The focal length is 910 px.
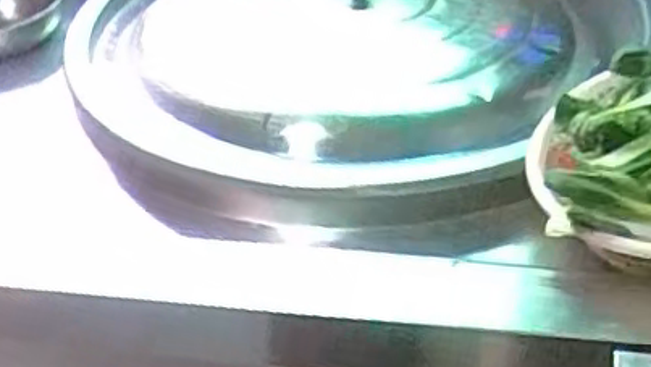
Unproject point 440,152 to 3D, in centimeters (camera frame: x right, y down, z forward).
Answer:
(13.2, -3.5, 104.3)

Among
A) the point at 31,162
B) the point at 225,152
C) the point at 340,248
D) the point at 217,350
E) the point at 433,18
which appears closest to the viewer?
the point at 217,350

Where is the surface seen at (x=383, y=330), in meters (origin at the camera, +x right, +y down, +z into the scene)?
(0.051, 0.129, 0.796)

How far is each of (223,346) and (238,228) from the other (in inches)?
6.55

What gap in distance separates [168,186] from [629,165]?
481 mm

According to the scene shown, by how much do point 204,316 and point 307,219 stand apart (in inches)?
7.11

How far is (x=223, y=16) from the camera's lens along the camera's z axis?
134.9 centimetres

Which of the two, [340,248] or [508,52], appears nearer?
[340,248]

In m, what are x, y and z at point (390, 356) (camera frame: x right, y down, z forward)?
(0.058, 0.155, 0.814)

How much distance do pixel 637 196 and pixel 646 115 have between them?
5.61 inches

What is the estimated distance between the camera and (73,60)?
1.239 m

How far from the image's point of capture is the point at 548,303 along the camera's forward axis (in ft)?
2.650

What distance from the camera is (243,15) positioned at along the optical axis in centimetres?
133.0

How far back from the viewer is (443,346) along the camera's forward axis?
0.793 meters

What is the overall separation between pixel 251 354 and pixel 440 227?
24.6 centimetres

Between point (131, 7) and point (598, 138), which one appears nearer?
point (598, 138)

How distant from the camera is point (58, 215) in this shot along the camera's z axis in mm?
1293

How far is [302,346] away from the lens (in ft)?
2.700

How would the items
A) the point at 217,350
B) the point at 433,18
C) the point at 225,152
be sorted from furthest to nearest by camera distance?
the point at 433,18, the point at 225,152, the point at 217,350

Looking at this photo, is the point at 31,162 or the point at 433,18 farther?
the point at 31,162

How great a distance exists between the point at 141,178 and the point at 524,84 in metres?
0.482

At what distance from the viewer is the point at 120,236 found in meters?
1.242

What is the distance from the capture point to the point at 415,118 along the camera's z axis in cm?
105.3
